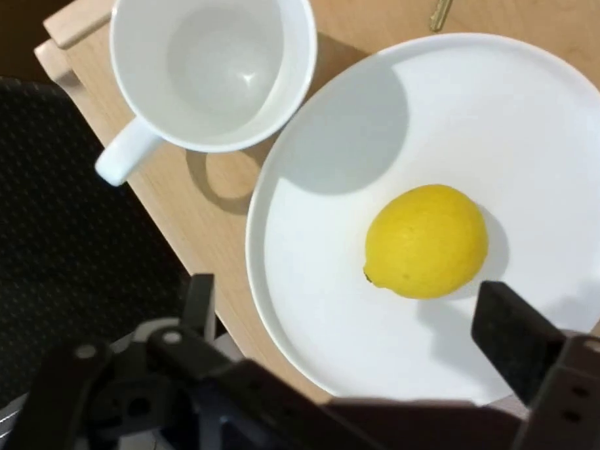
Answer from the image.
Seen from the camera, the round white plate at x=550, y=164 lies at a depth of 32.2 cm.
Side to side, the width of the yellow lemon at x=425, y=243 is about 7.0 cm.
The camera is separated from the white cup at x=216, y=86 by 30.3 cm.
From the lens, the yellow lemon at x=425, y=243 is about 27.9 cm away.
